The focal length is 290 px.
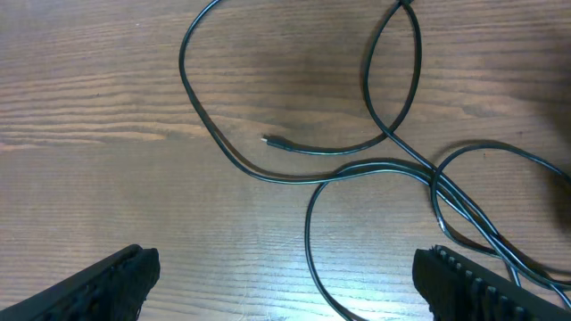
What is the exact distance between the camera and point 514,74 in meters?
0.270

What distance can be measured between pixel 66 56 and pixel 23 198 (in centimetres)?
16.9

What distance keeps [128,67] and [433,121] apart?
0.327 m

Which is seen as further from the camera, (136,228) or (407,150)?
(136,228)

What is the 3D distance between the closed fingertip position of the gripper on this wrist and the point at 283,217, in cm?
19.1

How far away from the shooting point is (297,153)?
0.948ft

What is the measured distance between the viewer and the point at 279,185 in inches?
11.35

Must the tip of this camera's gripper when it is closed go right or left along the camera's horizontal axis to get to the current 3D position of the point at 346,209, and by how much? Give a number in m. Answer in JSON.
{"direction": "right", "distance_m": 0.058}

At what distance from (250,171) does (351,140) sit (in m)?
0.105

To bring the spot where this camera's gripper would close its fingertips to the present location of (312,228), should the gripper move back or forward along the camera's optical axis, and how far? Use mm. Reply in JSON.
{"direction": "forward", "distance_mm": 185}

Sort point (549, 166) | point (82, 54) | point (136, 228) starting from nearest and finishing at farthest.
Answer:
point (549, 166) < point (136, 228) < point (82, 54)

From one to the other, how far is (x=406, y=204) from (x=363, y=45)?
0.162 meters

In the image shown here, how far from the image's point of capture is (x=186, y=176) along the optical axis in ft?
0.989

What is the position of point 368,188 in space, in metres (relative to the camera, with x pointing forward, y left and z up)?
(0.277, -0.078, -0.026)

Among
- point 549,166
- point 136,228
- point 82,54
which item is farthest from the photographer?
point 82,54

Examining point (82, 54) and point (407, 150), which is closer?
point (407, 150)

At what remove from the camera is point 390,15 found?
0.289m

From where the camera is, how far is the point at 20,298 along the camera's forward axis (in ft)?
1.024

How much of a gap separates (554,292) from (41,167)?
526 mm

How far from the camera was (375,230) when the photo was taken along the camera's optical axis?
27.3 centimetres

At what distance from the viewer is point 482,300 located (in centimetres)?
6.3

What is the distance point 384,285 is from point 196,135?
0.237 m

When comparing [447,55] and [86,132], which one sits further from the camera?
[86,132]

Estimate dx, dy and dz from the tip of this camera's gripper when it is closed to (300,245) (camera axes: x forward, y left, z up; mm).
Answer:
(185, -13, -48)

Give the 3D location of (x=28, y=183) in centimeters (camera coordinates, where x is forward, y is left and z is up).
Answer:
(32.4, 29.2, -2.5)

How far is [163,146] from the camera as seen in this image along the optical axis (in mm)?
308

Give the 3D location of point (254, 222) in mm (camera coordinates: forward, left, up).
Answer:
(288, 33, -61)
